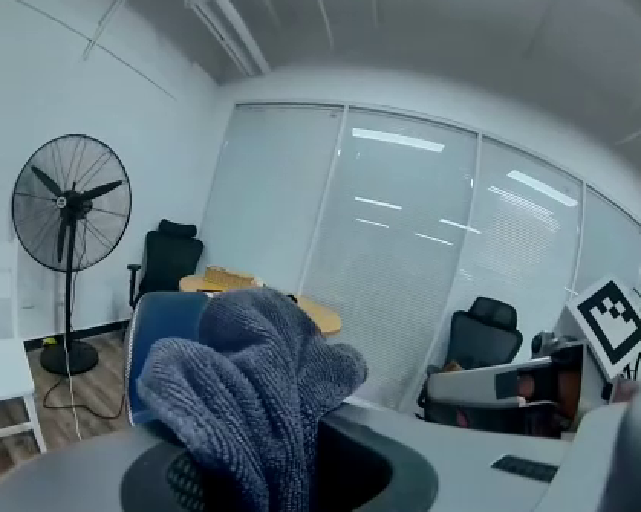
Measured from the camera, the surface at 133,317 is 490mm away.
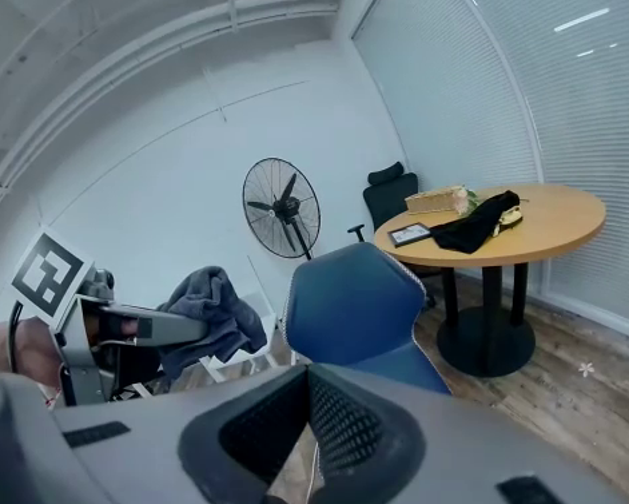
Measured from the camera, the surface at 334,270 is 614mm away.
